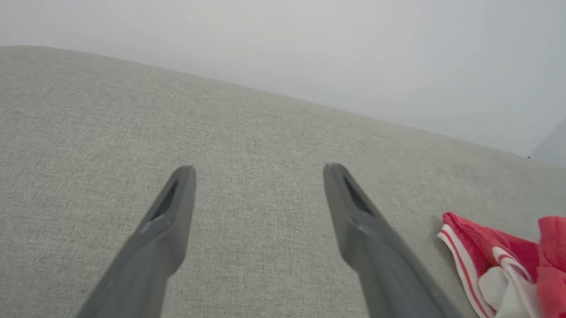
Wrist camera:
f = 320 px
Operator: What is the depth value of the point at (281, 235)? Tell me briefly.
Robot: Seen from the camera, the point at (281, 235) lies at a depth of 23.3cm.
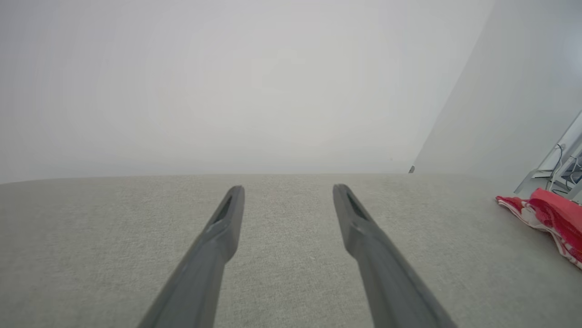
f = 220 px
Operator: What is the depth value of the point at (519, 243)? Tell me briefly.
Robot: Seen from the camera, the point at (519, 243) lies at a depth of 32.3cm.
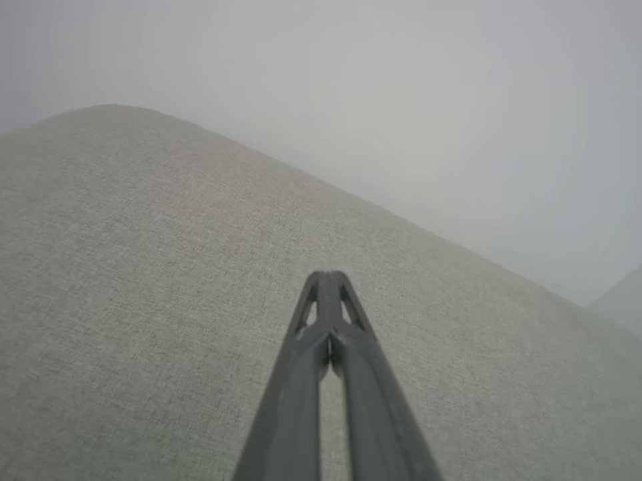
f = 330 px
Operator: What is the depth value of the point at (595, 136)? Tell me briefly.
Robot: Seen from the camera, the point at (595, 136) lies at a depth of 54.5cm.
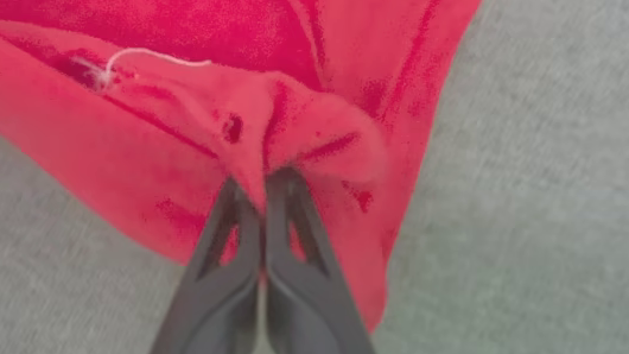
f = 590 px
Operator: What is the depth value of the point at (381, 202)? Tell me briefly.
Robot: Seen from the camera, the point at (381, 202) lies at a depth of 17.1cm.
